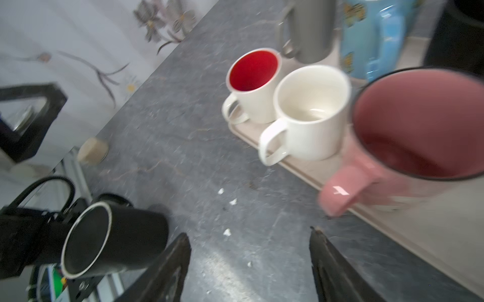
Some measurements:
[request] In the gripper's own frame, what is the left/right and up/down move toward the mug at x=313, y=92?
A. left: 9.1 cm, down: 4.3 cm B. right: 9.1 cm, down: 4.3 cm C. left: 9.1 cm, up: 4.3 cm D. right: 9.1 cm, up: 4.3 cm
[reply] D. right: 9.1 cm, up: 4.3 cm
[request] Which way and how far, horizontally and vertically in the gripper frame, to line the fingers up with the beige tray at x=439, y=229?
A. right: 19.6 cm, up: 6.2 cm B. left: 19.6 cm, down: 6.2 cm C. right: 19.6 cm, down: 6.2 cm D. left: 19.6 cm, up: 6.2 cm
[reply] C. right: 19.6 cm, down: 6.2 cm
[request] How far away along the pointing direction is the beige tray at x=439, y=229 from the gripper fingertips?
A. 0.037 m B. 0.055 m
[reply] B. 0.055 m
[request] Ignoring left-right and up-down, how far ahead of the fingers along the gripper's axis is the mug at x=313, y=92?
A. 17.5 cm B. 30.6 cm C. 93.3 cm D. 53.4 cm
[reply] A. 17.5 cm
